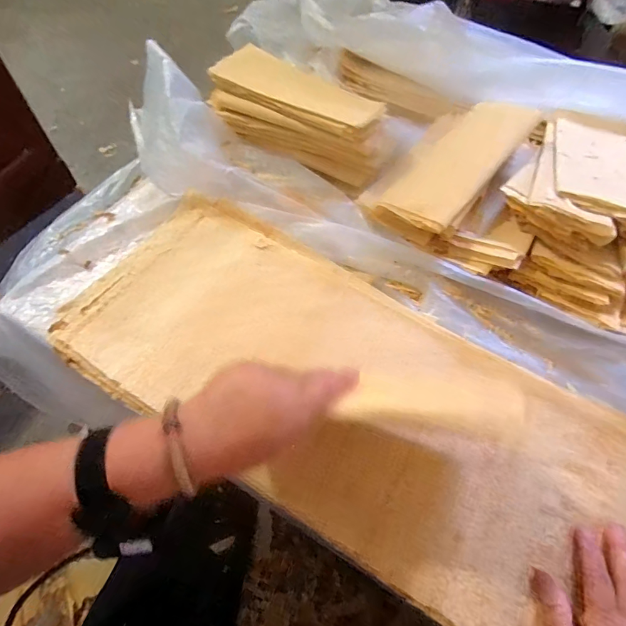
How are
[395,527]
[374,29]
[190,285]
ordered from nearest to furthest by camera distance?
[395,527] < [190,285] < [374,29]

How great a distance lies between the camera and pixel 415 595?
0.360 meters

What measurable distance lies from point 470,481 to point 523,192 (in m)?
0.362

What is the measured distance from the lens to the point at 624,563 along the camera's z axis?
364 mm

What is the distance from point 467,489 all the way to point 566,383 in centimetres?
18.2

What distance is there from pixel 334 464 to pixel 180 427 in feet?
0.590

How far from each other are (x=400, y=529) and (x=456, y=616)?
3.07 inches

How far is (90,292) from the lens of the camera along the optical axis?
51.5cm

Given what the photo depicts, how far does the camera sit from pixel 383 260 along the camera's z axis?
1.763 ft

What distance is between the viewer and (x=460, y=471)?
41.5cm

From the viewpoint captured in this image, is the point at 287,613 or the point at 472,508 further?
the point at 287,613

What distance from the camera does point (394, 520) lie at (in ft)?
1.284

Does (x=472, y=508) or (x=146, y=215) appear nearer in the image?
(x=472, y=508)

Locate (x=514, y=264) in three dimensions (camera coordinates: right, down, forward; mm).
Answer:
(252, -61, 496)

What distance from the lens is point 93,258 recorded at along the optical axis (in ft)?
1.800

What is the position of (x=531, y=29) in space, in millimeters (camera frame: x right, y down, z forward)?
(711, -924, 1279)

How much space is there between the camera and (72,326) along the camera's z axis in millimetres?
482

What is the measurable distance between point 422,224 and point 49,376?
67.8 centimetres

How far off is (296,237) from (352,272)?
9.3cm

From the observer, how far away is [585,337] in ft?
1.599

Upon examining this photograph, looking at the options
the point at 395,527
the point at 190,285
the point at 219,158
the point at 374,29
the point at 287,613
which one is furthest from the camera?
the point at 287,613

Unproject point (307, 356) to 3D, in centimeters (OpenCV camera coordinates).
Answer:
(-0.7, 5.1, 47.2)

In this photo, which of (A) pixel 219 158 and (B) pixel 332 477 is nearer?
(B) pixel 332 477
